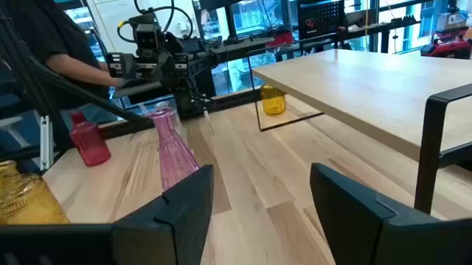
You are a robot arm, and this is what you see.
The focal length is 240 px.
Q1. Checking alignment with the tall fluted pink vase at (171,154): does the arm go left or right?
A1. left

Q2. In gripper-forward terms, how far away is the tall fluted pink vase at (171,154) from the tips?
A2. 20.2 cm

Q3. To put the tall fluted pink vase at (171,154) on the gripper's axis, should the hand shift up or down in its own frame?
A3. down

